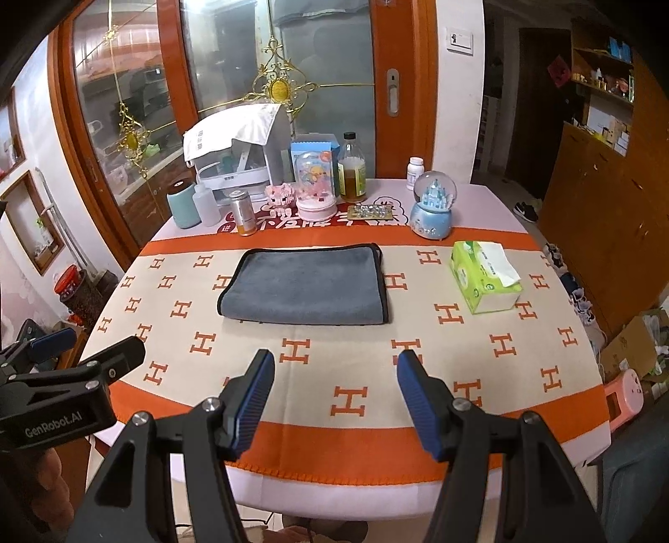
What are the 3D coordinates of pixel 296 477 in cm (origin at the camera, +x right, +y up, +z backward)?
(-5.0, -24.3, -25.8)

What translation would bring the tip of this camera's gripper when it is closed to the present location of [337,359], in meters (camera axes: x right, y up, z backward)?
(0.002, -0.072, -0.248)

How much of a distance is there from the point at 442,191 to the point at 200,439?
57.0 cm

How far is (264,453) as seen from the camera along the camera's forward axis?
0.281 metres

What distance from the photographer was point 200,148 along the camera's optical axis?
0.581m

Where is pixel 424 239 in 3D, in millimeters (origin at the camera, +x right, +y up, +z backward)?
(206, 111, -561)

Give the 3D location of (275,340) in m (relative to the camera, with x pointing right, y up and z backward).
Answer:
(-0.098, -0.088, -0.406)

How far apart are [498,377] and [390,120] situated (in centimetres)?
76.0

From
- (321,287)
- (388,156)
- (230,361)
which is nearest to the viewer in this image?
(230,361)

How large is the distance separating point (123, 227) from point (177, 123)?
0.758 metres

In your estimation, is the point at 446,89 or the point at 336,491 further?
the point at 446,89

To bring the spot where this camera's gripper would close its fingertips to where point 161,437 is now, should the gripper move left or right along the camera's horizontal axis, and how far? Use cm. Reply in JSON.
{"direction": "left", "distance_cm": 6.2}

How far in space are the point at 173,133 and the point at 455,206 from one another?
1076 millimetres

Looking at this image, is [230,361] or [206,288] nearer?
[230,361]

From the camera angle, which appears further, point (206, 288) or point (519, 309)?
point (206, 288)

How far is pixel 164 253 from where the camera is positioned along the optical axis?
60.9 cm

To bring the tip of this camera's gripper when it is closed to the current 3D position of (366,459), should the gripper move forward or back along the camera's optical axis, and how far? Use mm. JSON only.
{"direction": "forward", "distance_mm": 143}

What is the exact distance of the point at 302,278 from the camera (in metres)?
0.482

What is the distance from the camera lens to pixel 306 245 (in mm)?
570

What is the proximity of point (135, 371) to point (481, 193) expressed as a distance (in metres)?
1.065

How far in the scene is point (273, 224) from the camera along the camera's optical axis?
644mm

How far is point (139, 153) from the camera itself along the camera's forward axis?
74.6cm

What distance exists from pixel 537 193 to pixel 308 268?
3105 mm

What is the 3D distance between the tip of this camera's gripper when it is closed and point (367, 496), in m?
0.249

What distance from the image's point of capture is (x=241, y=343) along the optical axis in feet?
1.326

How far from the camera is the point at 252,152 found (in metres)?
0.626

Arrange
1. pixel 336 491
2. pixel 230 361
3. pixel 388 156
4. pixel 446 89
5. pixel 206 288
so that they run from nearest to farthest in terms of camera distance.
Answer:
pixel 336 491
pixel 230 361
pixel 206 288
pixel 446 89
pixel 388 156
